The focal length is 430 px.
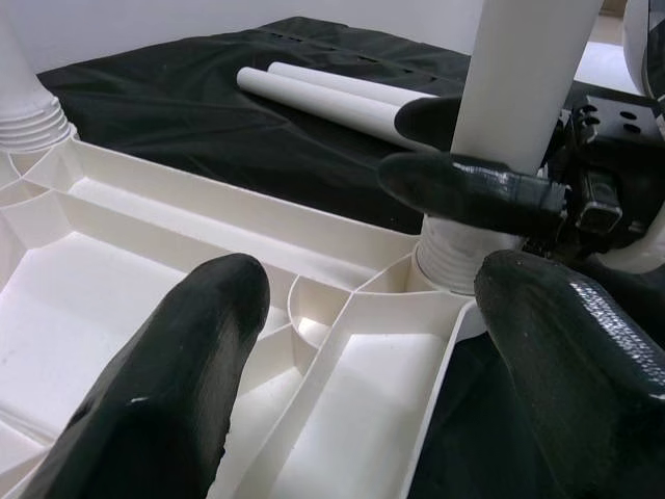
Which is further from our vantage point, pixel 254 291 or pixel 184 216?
pixel 184 216

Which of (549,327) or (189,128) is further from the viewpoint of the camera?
(189,128)

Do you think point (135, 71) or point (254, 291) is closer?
point (254, 291)

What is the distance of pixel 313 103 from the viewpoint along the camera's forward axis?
1.311 feet

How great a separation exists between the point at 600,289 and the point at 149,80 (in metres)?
0.51

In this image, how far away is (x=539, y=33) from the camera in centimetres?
14.0

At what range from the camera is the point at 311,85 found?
0.41 m

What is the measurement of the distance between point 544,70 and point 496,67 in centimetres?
1.6

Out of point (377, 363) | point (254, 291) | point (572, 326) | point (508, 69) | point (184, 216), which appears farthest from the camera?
point (184, 216)

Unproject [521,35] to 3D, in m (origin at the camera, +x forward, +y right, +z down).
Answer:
(0.142, 0.063, -0.071)

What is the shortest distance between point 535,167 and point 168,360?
15.8 centimetres

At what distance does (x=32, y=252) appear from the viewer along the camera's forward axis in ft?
0.89

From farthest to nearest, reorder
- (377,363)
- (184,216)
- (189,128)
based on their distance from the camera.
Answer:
(189,128), (184,216), (377,363)

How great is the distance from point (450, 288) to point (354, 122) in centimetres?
21.9

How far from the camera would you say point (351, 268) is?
10.19 inches

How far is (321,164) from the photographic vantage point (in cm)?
34.9

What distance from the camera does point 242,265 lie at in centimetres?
9.2

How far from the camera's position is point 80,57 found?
0.48 metres

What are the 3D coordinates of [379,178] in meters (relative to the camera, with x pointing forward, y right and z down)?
(0.178, 0.019, -0.029)

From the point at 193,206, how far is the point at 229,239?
3.9cm

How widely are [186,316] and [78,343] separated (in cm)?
19.9

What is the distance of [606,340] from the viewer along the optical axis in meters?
0.06

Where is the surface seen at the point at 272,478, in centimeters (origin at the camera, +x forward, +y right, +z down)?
(16.4, -2.5, 9.1)
